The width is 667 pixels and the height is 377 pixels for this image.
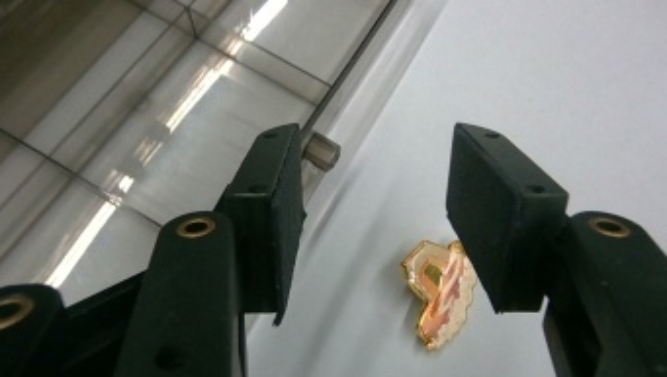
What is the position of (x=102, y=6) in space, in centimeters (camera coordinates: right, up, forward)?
(-9.7, 7.7, 17.9)

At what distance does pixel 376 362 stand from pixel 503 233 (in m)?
0.083

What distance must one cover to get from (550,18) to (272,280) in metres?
0.192

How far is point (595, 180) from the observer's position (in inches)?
6.66

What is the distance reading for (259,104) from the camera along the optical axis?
0.170 m

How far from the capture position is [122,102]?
0.544 feet

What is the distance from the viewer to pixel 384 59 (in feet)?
0.596

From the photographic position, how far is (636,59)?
193mm

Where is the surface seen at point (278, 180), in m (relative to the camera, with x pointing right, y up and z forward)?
(-0.011, 0.002, 0.083)

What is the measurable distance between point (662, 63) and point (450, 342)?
16.9 centimetres

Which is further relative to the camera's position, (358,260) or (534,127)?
(534,127)

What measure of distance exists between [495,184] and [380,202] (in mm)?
83

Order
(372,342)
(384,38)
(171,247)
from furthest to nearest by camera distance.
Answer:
1. (384,38)
2. (372,342)
3. (171,247)

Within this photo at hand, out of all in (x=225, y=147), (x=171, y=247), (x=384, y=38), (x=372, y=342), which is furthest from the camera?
(x=384, y=38)

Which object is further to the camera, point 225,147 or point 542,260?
point 225,147

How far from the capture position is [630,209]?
0.166 m

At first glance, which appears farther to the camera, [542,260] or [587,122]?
[587,122]

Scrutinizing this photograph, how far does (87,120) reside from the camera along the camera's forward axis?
0.162 meters

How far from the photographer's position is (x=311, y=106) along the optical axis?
0.172 metres

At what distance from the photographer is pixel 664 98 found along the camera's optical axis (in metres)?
0.186

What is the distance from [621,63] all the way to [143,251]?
0.219 metres

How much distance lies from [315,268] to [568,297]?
0.094 m

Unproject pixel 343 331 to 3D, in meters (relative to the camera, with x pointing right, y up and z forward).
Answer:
(0.003, -0.047, 0.142)
